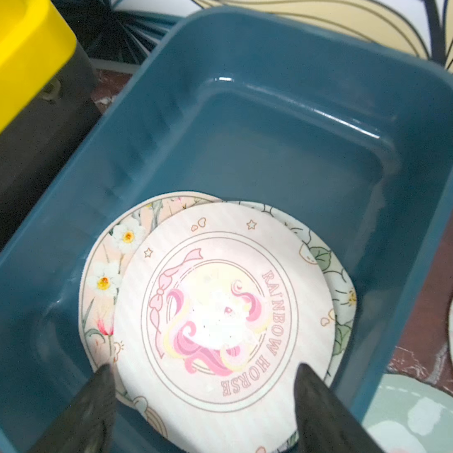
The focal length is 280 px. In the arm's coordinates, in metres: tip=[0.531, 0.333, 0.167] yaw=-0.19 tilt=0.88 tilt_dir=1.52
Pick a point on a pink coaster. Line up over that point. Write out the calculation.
Pink coaster: at (224, 299)
Where the gripper would land: (229, 362)
Error right in the image ≈ -0.003 m
Error up in the image ≈ 0.043 m
Image right, in the arm's axes = (cos(yaw), sin(yaw)) = (cos(-0.19), sin(-0.19)) = (0.982, -0.189)
Image up, in the arm's axes = (-sin(yaw), cos(yaw)) = (0.189, 0.982)
Move = error right * image right + error up * image up = -0.003 * (0.982, -0.189) + 0.043 * (0.189, 0.982) = (0.005, 0.043) m
Goal = tip + move = (0.531, 0.333) + (0.005, 0.043) = (0.536, 0.376) m
Distance to move = sqrt(0.005^2 + 0.043^2) = 0.043 m
Lined up to begin with (within 0.02 m)? 0.043 >= 0.02, so no
